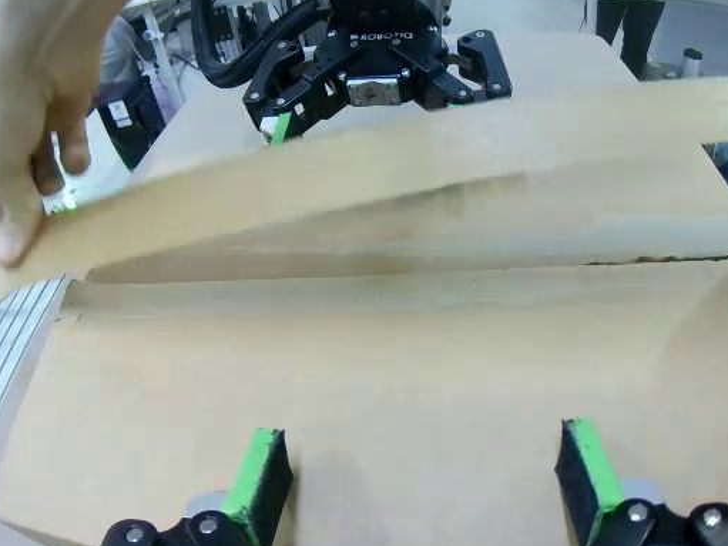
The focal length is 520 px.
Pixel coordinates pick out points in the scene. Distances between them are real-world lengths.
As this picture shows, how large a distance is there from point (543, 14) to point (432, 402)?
10.126 feet

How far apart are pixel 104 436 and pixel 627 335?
0.205 meters

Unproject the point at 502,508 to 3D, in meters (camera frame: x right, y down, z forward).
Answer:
(0.041, 0.071, 0.140)

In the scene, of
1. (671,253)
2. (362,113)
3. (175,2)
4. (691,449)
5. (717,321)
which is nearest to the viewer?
(691,449)

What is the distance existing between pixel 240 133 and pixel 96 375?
0.428 metres

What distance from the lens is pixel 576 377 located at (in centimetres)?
16.9

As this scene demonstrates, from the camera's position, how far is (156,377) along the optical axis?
0.195 meters

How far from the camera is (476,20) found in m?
2.626

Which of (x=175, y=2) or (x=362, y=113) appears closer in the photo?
(x=362, y=113)

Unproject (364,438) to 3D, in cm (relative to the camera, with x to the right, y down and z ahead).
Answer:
(0.0, 5.5, 16.5)

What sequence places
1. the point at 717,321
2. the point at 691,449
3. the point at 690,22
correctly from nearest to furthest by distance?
the point at 691,449, the point at 717,321, the point at 690,22

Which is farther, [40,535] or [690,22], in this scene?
[690,22]

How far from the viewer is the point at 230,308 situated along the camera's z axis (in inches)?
8.55

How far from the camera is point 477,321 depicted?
0.194m

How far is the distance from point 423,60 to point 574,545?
25.1 centimetres

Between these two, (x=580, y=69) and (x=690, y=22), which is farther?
(x=690, y=22)

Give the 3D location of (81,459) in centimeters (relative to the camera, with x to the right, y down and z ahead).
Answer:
(-11.0, 7.1, 16.9)

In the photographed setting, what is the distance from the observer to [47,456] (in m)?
0.169

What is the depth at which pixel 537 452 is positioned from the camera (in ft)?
0.494

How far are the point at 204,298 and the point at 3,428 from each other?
0.256 m

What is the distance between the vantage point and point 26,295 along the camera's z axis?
63.6 centimetres

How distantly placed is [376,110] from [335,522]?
0.485m

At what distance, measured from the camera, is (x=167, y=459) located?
0.552 feet
